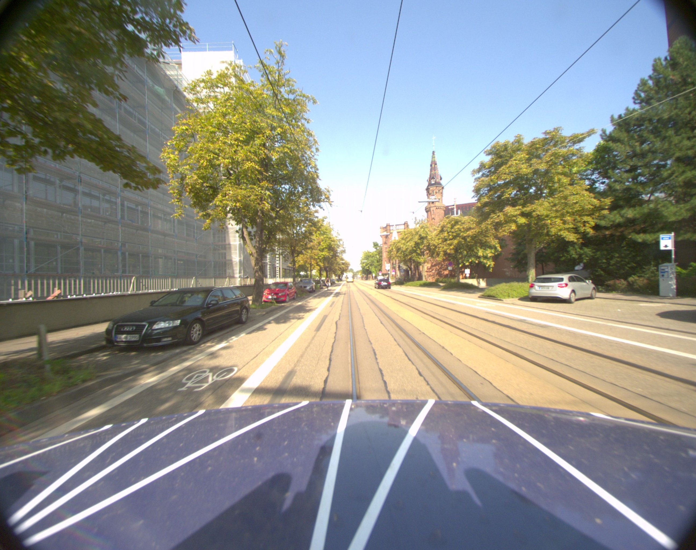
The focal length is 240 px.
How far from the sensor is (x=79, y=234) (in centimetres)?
1630

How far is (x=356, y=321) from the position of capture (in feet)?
29.9

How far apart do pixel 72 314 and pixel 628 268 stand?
27310 millimetres

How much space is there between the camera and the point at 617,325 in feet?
25.3

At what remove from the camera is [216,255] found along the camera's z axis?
96.3ft

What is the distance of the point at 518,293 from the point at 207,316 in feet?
53.5

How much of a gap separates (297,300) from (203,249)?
1540cm

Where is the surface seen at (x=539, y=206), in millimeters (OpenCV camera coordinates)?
(11334, -4265, 14557)

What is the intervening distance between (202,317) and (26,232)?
14.1 metres

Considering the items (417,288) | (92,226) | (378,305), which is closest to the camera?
(378,305)

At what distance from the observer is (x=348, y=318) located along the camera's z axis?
396 inches

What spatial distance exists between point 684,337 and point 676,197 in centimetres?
1338

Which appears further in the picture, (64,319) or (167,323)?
(64,319)

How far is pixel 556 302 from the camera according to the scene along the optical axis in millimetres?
13132

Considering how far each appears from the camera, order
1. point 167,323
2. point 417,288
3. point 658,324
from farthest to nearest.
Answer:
1. point 417,288
2. point 658,324
3. point 167,323

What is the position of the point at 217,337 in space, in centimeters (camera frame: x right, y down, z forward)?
(-414, 186, 765)

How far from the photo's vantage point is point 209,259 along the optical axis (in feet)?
101

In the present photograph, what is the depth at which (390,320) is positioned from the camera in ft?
30.7

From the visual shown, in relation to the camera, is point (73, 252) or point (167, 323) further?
point (73, 252)

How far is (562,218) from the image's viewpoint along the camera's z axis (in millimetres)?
13251

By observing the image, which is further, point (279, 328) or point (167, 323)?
point (279, 328)

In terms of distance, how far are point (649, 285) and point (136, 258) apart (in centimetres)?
3356

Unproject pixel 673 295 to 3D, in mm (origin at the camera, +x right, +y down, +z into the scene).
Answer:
(16173, 906, 12195)
